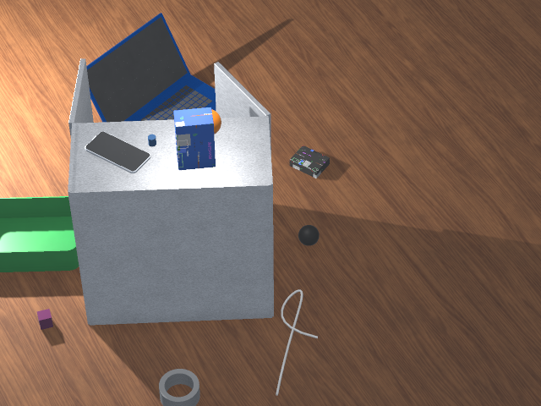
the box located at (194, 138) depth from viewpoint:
3.8 m
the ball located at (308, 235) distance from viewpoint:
4.3 m
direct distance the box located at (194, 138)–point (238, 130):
0.2 m
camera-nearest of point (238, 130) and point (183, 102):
Point (238, 130)
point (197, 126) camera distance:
3.7 m
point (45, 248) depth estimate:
4.4 m
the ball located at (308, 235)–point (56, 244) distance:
0.7 m
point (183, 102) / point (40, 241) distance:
0.7 m
